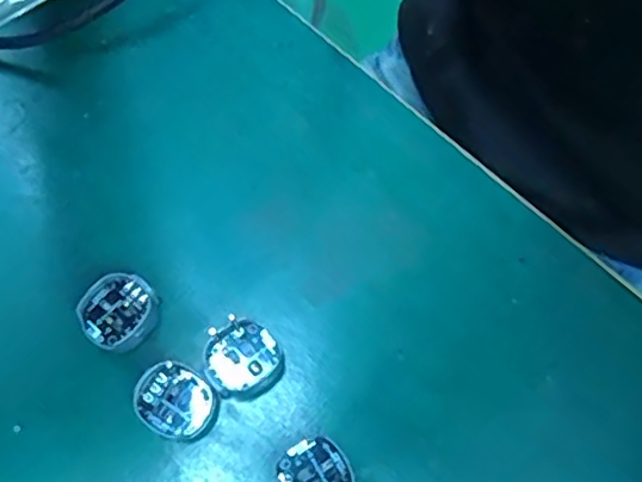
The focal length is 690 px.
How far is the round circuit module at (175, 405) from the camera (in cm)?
24.9
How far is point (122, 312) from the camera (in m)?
0.26
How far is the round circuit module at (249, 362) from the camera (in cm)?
25.4
